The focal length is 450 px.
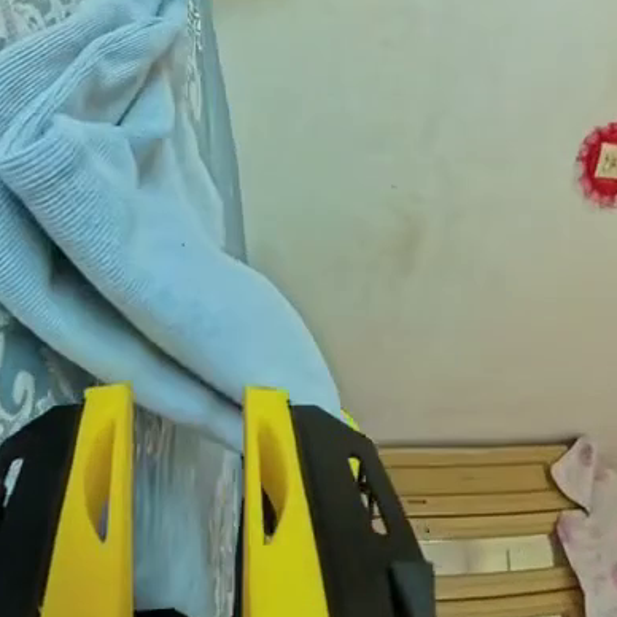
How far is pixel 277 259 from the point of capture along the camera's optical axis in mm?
1592

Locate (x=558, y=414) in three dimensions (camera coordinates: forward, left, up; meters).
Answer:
(2.319, -1.427, -0.503)

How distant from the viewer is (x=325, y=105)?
4.026 feet

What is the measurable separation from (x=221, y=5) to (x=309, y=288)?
0.99 m

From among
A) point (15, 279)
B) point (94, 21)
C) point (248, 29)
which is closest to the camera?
point (15, 279)

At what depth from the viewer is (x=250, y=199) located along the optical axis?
4.645ft

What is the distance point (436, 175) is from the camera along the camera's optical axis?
1.40 meters

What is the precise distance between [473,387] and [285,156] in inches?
56.84

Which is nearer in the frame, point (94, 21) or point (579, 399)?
point (94, 21)

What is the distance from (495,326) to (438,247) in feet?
1.69

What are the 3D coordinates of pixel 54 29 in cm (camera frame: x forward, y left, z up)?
(19.1, 11.9, 15.7)

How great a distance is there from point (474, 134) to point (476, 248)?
0.43 metres

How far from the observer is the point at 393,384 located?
2129mm

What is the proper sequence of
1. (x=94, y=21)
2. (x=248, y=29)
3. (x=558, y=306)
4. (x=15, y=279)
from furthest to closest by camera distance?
(x=558, y=306), (x=248, y=29), (x=94, y=21), (x=15, y=279)

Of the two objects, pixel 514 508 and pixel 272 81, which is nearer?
pixel 272 81

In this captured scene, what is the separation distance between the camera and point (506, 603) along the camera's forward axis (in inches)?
75.34

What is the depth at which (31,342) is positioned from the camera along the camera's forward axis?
0.19 meters

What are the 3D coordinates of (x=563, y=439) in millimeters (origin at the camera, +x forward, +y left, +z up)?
(2503, -1603, -695)

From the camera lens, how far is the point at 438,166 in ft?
4.50

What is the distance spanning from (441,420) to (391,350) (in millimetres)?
671

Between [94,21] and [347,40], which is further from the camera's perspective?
[347,40]

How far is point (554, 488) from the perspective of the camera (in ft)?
7.61

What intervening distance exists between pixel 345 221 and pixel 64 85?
1.34 m
